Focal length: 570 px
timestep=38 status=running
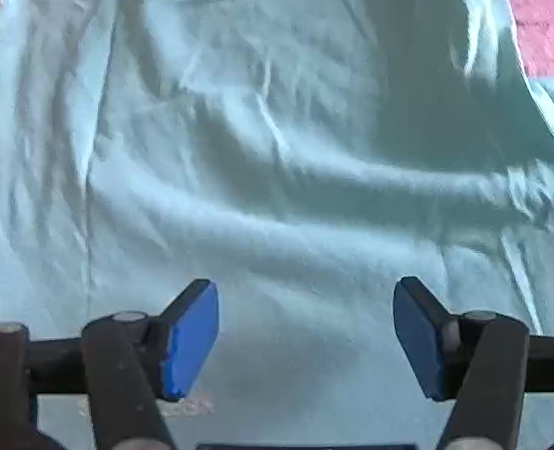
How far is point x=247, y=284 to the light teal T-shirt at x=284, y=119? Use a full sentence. The Euclidean distance from point x=247, y=284 to the light teal T-shirt at x=284, y=119 measures 0.071 metres.
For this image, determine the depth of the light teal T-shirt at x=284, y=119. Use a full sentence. In this image, the depth of the light teal T-shirt at x=284, y=119 is roughly 0.231 metres.
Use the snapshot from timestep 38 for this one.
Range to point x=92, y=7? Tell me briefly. The image puts point x=92, y=7 at a depth of 0.345 metres.
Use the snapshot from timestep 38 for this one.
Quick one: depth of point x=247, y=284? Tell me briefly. Point x=247, y=284 appears at a camera distance of 0.208 metres.
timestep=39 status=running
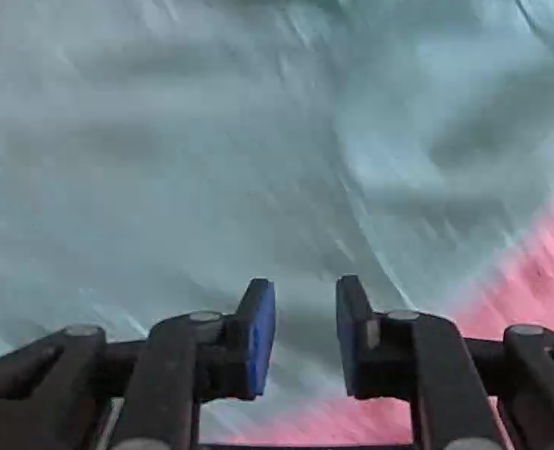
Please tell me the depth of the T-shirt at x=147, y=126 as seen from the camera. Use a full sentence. The T-shirt at x=147, y=126 appears at a camera distance of 0.276 metres.
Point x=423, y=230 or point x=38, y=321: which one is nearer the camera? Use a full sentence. When point x=423, y=230 and point x=38, y=321 are compared by distance to the camera, the closer is point x=423, y=230.
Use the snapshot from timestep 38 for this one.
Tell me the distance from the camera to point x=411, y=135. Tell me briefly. Measured from the camera, point x=411, y=135 is 0.201 metres away.
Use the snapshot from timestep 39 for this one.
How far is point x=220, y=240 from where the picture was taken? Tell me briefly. The camera is separated from point x=220, y=240 by 0.237 metres.
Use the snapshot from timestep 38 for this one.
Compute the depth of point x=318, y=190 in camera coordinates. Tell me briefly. In camera coordinates, point x=318, y=190 has a depth of 0.210 metres.
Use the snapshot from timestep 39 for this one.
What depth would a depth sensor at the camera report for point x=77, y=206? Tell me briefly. Point x=77, y=206 sits 0.270 metres from the camera.
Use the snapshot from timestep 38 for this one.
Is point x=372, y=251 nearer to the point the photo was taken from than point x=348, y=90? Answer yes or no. yes
